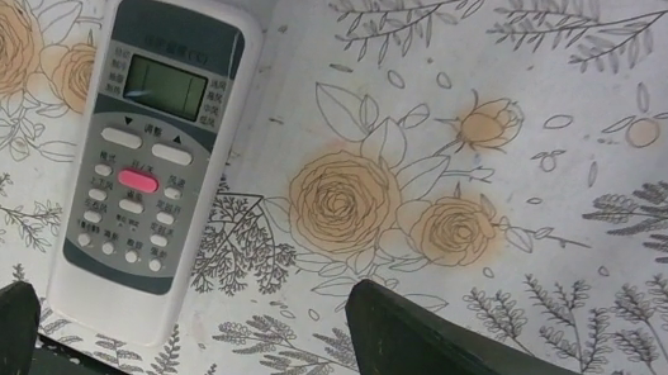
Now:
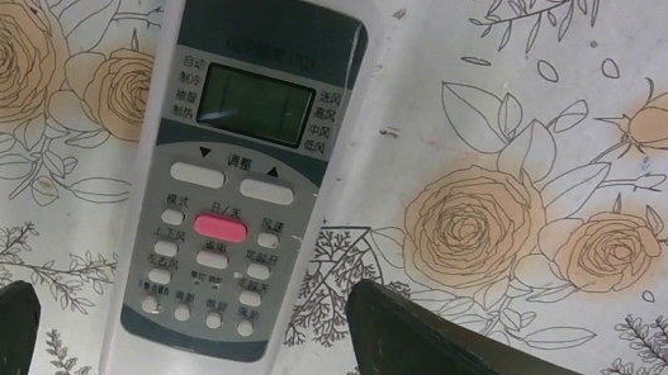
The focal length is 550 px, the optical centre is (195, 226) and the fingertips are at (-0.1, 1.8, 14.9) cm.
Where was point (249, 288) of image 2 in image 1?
[159, 231]
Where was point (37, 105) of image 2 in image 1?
[18, 82]
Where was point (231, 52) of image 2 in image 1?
[148, 47]
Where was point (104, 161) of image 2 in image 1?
[64, 129]
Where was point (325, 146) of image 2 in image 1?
[215, 121]
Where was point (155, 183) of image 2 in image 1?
[91, 142]
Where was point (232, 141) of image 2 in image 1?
[148, 113]
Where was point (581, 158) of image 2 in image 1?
[426, 151]
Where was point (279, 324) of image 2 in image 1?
[182, 265]
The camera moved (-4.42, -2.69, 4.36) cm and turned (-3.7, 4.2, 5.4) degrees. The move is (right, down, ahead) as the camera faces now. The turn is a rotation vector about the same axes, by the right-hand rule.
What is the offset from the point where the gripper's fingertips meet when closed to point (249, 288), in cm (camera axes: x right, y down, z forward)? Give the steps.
In image 1: (159, 231)
Lens distortion: small
With the camera's turn undone = (159, 231) rotated by (3.7, -4.2, -5.4) degrees = (117, 201)
Parallax in x = 117 − 249 = -132 px
Pixels from centre = 117 − 195 = -78 px
Depth = (focal length × move right − pixels from centre × move ahead) ÷ parallax = (550 × (-4.42) − (-78) × 4.36) ÷ (-132) = (-2431 − (-340.08)) ÷ (-132) = -2090.92 ÷ (-132) = 15.8 cm
Right of the camera = (x − centre x) × depth ÷ focal length = (249 − 195) × 15.8 ÷ 550 = 1.6 cm
Down from the camera = (y − centre y) × depth ÷ focal length = (288 − 226) × 15.8 ÷ 550 = 1.8 cm
Offset = (right, down, depth) − fingertips = (1.6, 1.8, 15.8) − (-0.1, 1.8, 14.9) = (1.7, 0.0, 0.9) cm
Is that point where the fingertips would close? maybe
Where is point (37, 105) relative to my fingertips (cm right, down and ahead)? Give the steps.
In image 1: (18, 82)
Lens distortion: small
With the camera's turn undone = (18, 82) rotated by (3.7, -4.2, -5.4) degrees = (-47, 59)
Parallax in x = -47 − 37 = -84 px
Pixels from centre = -47 − 195 = -242 px
Depth = (focal length × move right − pixels from centre × move ahead) ÷ parallax = (550 × (-4.42) − (-242) × 4.36) ÷ (-84) = (-2431 − (-1055.12)) ÷ (-84) = -1375.88 ÷ (-84) = 16.4 cm
Right of the camera = (x − centre x) × depth ÷ focal length = (37 − 195) × 16.4 ÷ 550 = -4.7 cm
Down from the camera = (y − centre y) × depth ÷ focal length = (105 − 226) × 16.4 ÷ 550 = -3.6 cm
Offset = (right, down, depth) − fingertips = (-4.7, -3.6, 16.4) − (-0.1, 1.8, 14.9) = (-4.6, -5.4, 1.5) cm
Is that point where the fingertips would close? no
